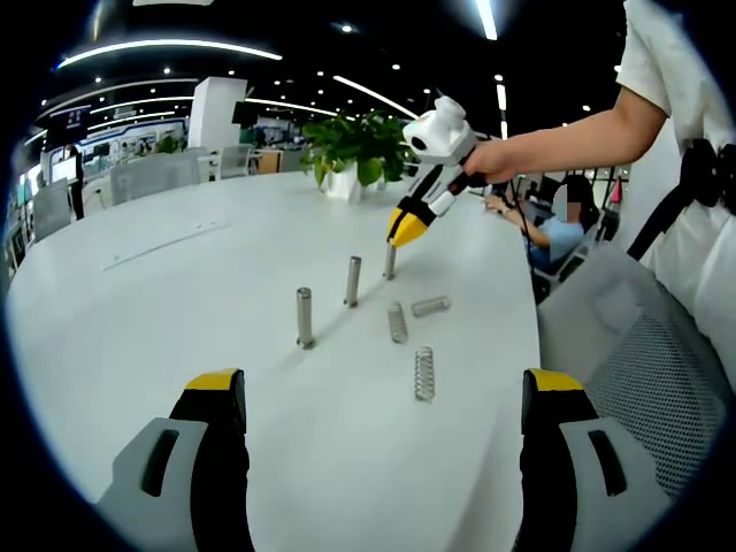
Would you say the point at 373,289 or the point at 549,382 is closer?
the point at 549,382

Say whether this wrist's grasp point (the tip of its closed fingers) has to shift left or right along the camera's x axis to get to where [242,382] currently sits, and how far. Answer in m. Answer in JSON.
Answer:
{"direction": "left", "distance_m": 0.066}

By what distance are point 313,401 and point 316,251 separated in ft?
0.869

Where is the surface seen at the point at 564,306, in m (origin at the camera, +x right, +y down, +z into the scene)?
(0.268, 0.054, 0.274)

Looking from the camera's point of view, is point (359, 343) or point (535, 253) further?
point (535, 253)

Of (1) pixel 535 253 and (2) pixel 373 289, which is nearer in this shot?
(2) pixel 373 289

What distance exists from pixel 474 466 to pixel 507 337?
6.93 inches

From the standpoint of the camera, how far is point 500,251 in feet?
1.827

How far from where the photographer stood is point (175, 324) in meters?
0.182

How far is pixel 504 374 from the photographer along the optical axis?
8.19 inches

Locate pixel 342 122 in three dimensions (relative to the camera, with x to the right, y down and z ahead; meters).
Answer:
(-0.110, -0.447, 0.642)

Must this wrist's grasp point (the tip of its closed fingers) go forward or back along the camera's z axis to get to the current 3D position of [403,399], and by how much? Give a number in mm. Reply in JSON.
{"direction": "forward", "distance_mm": 59}

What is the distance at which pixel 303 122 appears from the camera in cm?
550.5

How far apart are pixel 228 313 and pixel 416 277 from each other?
0.853 ft

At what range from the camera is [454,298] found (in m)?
0.325

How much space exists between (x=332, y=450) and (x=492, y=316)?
25.7cm

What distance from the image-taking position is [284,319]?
234 mm

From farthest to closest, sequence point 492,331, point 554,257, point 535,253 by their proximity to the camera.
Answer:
point 535,253, point 554,257, point 492,331

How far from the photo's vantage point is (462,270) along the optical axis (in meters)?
0.412

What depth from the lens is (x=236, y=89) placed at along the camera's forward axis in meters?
3.778

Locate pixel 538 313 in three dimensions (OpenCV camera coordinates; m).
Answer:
(0.257, 0.071, 0.326)

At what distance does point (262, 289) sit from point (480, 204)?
50.31 inches

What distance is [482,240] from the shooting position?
61.0 centimetres

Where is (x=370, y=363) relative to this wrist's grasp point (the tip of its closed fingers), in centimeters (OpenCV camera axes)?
(-1.0, 2.5, 8.9)

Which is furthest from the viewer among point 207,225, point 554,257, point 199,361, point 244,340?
point 554,257

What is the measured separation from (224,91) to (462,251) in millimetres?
6257

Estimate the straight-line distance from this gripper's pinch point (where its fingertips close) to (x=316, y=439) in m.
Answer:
0.074
